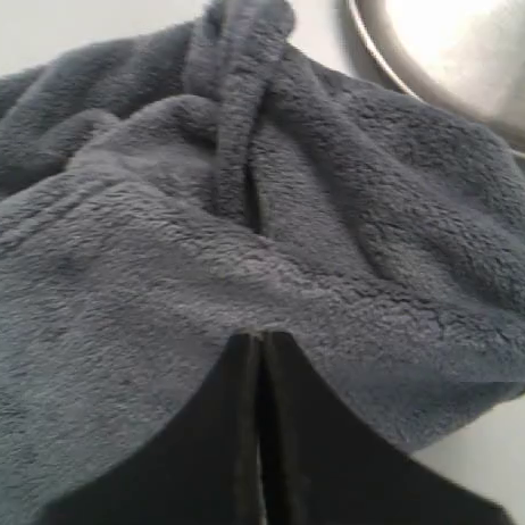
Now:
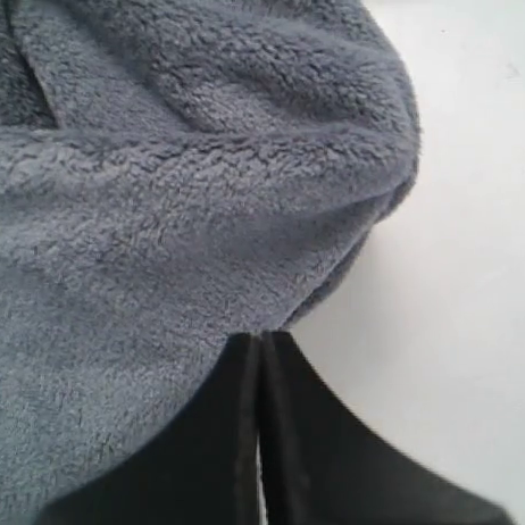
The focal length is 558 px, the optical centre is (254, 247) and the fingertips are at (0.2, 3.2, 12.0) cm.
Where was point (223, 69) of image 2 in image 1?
[420, 237]
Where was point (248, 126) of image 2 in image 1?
[426, 287]
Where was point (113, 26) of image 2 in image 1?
[342, 176]
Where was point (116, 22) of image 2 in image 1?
[347, 174]
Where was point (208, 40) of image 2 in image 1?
[418, 212]
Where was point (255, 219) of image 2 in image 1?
[414, 369]
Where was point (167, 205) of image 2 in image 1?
[350, 333]
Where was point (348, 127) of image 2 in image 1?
[514, 319]
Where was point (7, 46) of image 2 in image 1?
[243, 157]
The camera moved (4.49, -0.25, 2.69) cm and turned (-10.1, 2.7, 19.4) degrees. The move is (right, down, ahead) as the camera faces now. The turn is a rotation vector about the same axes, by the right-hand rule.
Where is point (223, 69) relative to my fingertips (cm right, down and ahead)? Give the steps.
Match in image 1: (420, 237)
Lens distortion: small
Without the rotation = (420, 237) rotated by (10.1, -2.7, -19.4) degrees = (367, 88)
Shift in x = 367 - 223 = 144 px
Pixels from centre = 367 - 254 = 113 px
Depth = (focal length * move right - pixels from centre * move ahead) / shift = (558 * 4.49 - 113 * 2.69) / 144 = (2505.42 - 303.97) / 144 = 2201.45 / 144 = 15.3 cm
Right of the camera = (x - centre x) * depth / focal length = (223 - 254) * 15.3 / 558 = -0.8 cm
Down from the camera = (y - centre y) * depth / focal length = (69 - 247) * 15.3 / 558 = -4.9 cm
From the fingertips = (right, down, depth) - fingertips = (-0.8, -4.9, 15.3) - (0.2, 3.2, 12.0) = (-1.0, -8.1, 3.3) cm
If I closed now, would that point be between the fingertips? no
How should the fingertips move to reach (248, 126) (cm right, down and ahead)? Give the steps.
Match in image 1: (426, 287)
Lens distortion: small
Without the rotation = (426, 287) rotated by (10.1, -2.7, -19.4) degrees = (387, 135)
Shift in x = 387 - 248 = 139 px
Pixels from centre = 387 - 254 = 133 px
Depth = (focal length * move right - pixels from centre * move ahead) / shift = (558 * 4.49 - 133 * 2.69) / 139 = (2505.42 - 357.77) / 139 = 2147.65 / 139 = 15.5 cm
Right of the camera = (x - centre x) * depth / focal length = (248 - 254) * 15.5 / 558 = -0.2 cm
Down from the camera = (y - centre y) * depth / focal length = (126 - 247) * 15.5 / 558 = -3.4 cm
From the fingertips = (right, down, depth) - fingertips = (-0.2, -3.4, 15.5) - (0.2, 3.2, 12.0) = (-0.4, -6.6, 3.5) cm
If I closed now, would that point be between the fingertips? no
